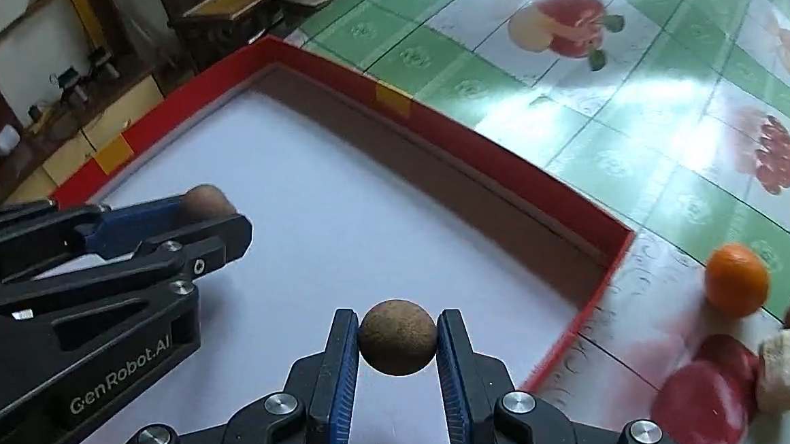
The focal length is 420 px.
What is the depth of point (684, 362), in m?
0.132
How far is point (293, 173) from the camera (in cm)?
21.9
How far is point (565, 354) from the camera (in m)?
0.146
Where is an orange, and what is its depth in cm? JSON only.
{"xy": [735, 276], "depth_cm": 12.7}
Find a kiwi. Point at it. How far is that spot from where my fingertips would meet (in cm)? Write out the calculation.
Where the fingertips would meet: at (392, 333), depth ≈ 12.9 cm
Kiwi: at (399, 337), depth ≈ 11.4 cm
Forward = object depth - fingertip depth = 11.4 - 12.9 = -1.5 cm
Right of the fingertips ≈ 0.2 cm
Down from the fingertips ≈ -0.3 cm
Straight-line distance = √(forward² + right² + down²) = √((-1.5)² + 0.2² + (-0.3)²) = 1.5 cm
